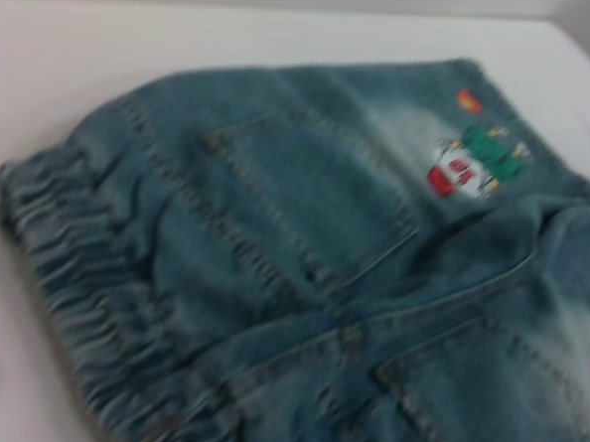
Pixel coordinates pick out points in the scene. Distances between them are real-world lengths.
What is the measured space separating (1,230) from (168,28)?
19.7 cm

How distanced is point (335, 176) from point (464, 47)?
34.1cm

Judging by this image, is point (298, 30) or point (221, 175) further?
point (298, 30)

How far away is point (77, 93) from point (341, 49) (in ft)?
0.800

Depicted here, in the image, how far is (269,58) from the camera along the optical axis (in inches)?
17.68

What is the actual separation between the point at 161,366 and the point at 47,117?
157mm

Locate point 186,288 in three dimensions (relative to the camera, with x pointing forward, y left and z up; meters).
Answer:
(0.278, 0.050, -0.031)

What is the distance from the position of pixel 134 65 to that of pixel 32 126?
81 millimetres

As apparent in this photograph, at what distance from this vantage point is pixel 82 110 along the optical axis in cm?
33.8

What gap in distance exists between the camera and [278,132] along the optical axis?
1.217ft

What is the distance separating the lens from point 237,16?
1.503 ft

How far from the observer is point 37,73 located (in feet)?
1.086

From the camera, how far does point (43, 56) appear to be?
33.9cm

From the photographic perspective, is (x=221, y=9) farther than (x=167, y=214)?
Yes

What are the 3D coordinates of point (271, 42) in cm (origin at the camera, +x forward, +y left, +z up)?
(46.3, 1.8, 13.7)

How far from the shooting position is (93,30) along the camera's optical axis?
14.57 inches

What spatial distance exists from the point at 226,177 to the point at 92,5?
0.502 feet

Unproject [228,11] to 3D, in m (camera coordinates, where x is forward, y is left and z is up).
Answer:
(0.455, 0.049, 0.157)

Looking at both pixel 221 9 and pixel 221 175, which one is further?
pixel 221 9

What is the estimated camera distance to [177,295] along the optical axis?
27.5 cm

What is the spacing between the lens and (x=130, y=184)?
0.299 meters
